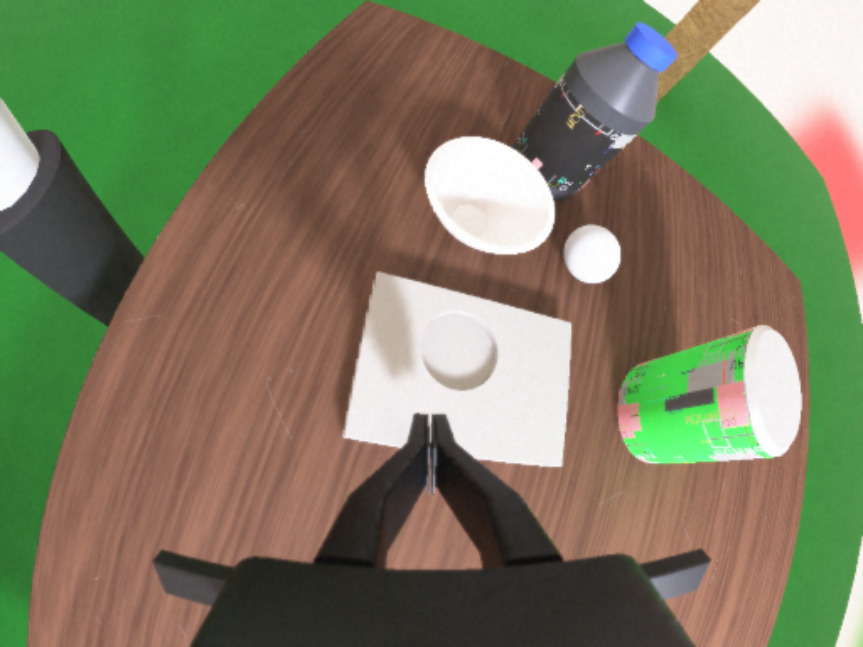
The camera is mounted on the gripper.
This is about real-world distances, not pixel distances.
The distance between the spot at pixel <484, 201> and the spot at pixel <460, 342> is 10.0 centimetres.
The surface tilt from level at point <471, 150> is 61°.
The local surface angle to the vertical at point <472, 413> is 90°.
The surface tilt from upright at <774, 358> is 90°.
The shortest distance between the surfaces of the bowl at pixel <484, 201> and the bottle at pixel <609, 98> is 2.1 centimetres.
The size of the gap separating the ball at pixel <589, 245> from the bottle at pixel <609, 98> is 3.4 centimetres.
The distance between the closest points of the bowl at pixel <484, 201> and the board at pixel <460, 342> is 2.6 centimetres.
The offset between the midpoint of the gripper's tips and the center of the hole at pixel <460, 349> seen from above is 5.2 centimetres.
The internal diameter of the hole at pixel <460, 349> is 4.4 centimetres.
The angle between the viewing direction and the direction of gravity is 23°.
